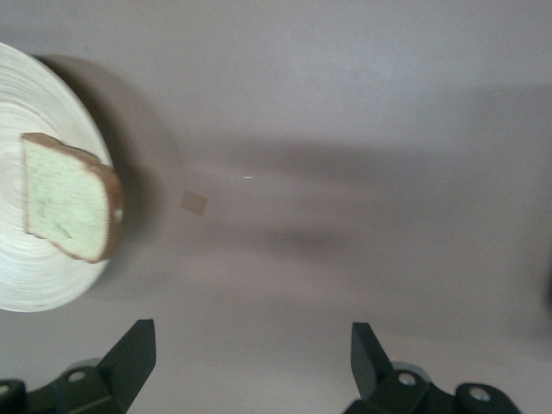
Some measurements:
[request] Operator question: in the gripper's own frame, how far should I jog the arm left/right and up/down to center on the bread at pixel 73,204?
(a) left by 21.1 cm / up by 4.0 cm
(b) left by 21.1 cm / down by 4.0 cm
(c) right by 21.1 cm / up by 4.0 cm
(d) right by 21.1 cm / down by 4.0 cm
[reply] a
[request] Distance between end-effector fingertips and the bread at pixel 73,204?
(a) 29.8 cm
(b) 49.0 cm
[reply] a
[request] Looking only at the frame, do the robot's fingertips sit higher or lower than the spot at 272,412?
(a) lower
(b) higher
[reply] b
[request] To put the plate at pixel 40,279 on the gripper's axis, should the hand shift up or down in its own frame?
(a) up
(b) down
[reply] b
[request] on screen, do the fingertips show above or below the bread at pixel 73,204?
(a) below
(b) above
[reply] a
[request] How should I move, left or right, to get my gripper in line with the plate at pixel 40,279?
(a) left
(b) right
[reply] a
